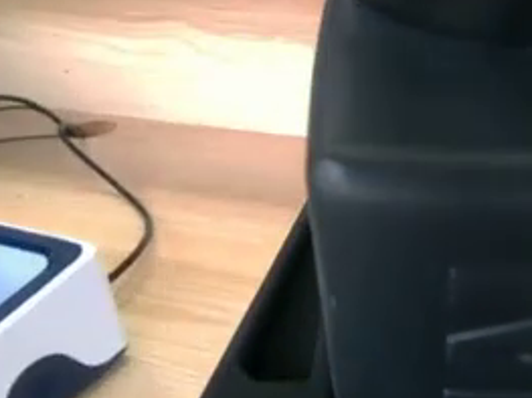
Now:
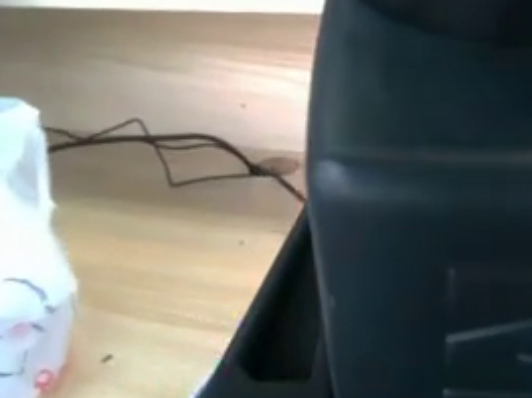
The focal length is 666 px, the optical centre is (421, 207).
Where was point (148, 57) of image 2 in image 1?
out of view
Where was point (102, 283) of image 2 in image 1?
out of view
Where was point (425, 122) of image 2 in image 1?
on the gripper
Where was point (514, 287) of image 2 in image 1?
on the gripper
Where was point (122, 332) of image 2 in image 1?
out of view
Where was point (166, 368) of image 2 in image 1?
out of view
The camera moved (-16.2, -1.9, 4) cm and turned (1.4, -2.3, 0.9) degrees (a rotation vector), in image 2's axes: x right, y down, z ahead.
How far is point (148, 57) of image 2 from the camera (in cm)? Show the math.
Same point in image 1: out of view, so can't triangulate
Depth by eye ~ 65.2 cm
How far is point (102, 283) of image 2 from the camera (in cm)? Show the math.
Same point in image 1: out of view, so can't triangulate
Depth by eye ~ 45.0 cm
